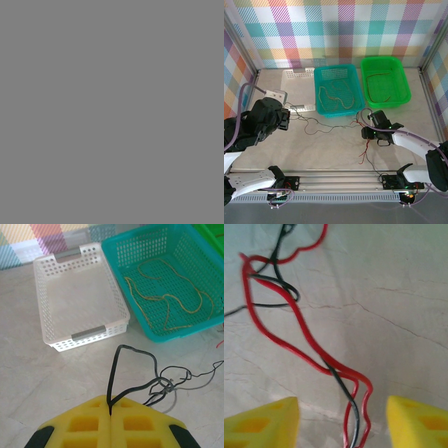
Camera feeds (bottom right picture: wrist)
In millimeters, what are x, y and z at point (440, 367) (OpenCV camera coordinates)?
(65, 20, 112)

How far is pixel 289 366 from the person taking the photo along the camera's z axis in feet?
0.46

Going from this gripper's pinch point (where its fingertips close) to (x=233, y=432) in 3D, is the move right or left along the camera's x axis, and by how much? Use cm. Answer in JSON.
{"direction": "left", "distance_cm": 3.8}

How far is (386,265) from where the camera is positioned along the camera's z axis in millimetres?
121

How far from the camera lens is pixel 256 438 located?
59 mm

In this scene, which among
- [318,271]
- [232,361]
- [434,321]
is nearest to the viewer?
[434,321]

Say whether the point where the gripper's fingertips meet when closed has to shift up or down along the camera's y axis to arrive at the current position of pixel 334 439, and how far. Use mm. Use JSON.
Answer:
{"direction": "down", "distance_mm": 39}

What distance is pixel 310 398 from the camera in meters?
0.14

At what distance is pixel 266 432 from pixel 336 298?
9.4 cm

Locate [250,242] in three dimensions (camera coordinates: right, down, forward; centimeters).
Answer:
(-7.0, -7.6, 15.1)

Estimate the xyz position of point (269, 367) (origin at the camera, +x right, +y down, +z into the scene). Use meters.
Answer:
(-0.052, 0.025, 0.146)

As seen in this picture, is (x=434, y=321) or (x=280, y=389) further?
(x=280, y=389)

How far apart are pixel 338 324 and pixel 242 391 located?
9.9 centimetres

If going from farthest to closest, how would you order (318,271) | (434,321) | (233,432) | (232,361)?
1. (232,361)
2. (318,271)
3. (434,321)
4. (233,432)

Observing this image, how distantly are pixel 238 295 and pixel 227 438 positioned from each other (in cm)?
12.4

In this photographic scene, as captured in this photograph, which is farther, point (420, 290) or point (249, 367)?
point (249, 367)

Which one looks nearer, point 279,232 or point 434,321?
point 434,321

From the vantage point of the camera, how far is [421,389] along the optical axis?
115 millimetres

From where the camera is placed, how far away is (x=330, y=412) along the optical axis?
0.431ft

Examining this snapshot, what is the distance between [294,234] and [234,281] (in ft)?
0.21

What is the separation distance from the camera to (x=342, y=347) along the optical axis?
0.423 feet

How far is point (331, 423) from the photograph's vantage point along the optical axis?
13.1 centimetres

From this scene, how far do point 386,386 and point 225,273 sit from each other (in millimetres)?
159

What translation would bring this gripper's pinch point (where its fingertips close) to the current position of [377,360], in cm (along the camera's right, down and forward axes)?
(2.5, -1.9, 3.0)

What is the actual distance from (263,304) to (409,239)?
0.12 m

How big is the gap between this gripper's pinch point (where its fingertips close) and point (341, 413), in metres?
0.04

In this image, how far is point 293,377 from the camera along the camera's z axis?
14.0 cm
